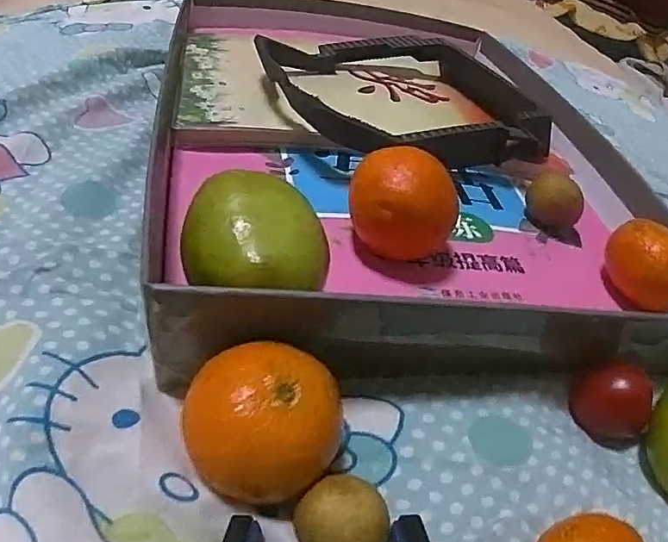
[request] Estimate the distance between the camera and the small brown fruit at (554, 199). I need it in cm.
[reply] 22.6 centimeters
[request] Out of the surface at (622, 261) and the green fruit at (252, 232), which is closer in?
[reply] The green fruit at (252, 232)
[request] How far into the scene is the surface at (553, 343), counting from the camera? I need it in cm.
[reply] 15.7 centimeters
